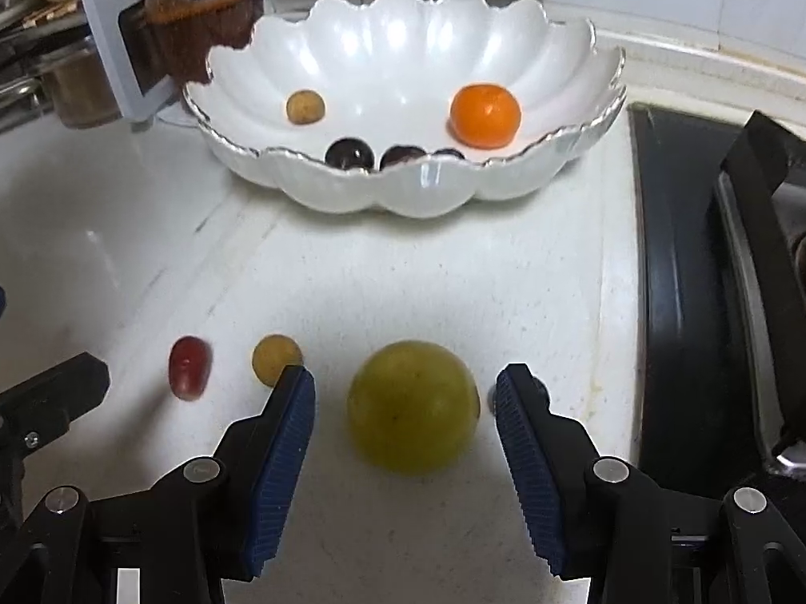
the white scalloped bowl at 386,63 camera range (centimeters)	39.9
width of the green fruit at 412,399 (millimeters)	45
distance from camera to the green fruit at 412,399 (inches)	6.1
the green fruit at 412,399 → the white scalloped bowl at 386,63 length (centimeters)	31.9
